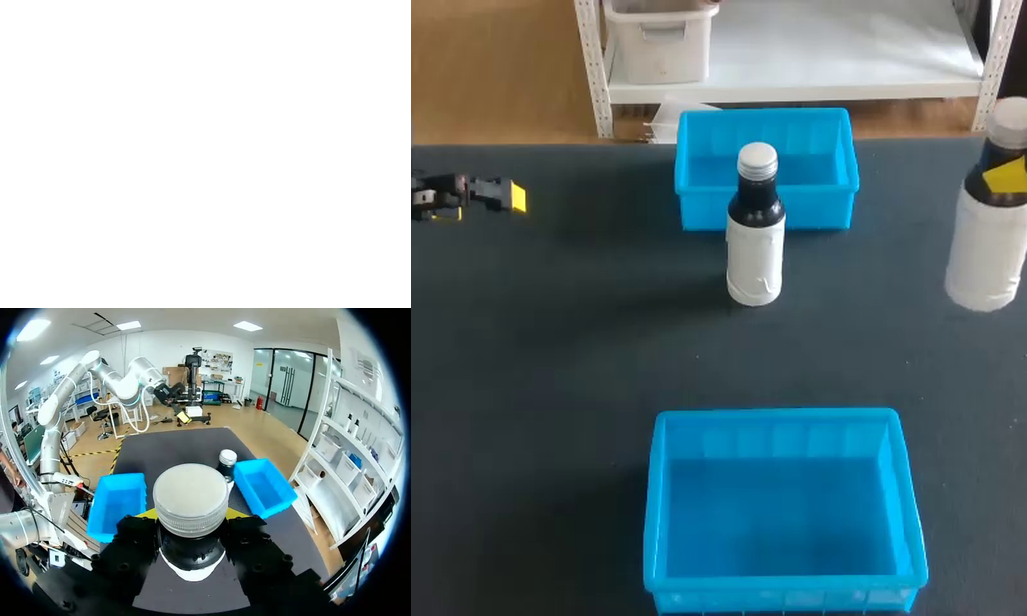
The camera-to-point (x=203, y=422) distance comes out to 282.0 cm.
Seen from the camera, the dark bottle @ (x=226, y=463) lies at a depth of 32.2 cm.
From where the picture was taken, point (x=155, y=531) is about 8.9 cm away.
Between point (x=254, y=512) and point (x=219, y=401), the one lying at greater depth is point (x=219, y=401).
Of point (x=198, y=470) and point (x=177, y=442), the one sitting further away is point (x=177, y=442).
